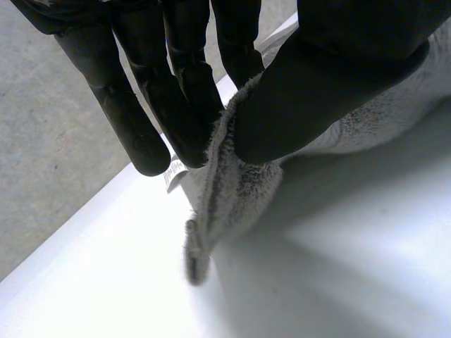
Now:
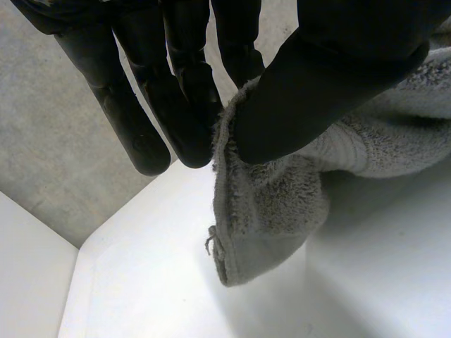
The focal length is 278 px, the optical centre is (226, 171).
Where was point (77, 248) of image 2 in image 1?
out of view
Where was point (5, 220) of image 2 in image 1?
out of view
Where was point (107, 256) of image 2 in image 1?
out of view
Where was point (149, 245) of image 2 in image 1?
[20, 327]
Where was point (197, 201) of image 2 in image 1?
[87, 258]
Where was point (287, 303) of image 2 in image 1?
out of view
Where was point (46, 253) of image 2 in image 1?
out of view
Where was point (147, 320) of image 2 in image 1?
out of view
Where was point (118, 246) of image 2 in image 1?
out of view
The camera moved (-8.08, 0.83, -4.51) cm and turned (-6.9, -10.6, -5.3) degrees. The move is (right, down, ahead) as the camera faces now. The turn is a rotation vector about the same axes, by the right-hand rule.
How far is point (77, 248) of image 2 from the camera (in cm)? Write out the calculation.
Same point in image 1: out of view, so can't triangulate
Estimated depth ≈ 68.5 cm
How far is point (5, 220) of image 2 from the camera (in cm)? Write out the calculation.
Same point in image 1: out of view, so can't triangulate
Estimated depth ≈ 53.6 cm
